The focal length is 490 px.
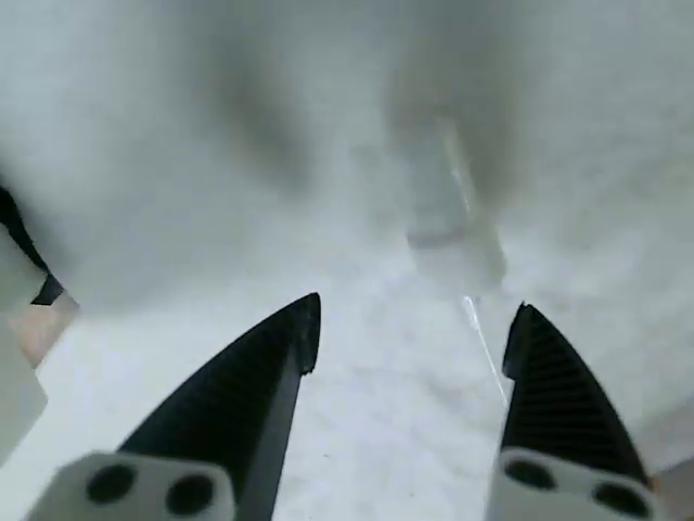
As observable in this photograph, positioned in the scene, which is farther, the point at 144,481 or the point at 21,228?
the point at 21,228

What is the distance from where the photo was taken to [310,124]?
14.3 centimetres

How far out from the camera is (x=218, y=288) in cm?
17.2

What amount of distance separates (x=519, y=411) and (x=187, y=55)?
0.396ft

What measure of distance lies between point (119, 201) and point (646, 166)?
16.1cm

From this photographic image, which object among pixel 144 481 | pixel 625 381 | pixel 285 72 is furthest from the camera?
pixel 625 381

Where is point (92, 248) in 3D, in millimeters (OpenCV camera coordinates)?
(-88, -4, 164)

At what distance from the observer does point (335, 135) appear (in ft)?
0.47

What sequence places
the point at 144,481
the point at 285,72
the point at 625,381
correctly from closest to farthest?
1. the point at 144,481
2. the point at 285,72
3. the point at 625,381

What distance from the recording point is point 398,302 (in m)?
0.17

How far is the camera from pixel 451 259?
0.16 metres

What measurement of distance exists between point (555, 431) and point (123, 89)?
13.8 centimetres

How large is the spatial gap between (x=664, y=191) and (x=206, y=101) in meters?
0.14

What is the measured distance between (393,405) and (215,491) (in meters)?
0.13

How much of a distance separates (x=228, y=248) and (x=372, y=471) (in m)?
0.12

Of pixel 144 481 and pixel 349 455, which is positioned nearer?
pixel 144 481

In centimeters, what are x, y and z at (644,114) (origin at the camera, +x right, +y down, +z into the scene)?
(8.1, -4.1, 13.7)

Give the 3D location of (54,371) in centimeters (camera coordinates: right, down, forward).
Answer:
(-11.8, 4.3, 19.2)

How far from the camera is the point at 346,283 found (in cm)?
17.0

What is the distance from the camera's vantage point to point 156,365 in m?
0.19

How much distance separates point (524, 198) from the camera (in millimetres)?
150

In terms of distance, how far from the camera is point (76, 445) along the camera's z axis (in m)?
0.22

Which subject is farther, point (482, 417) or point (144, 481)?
point (482, 417)
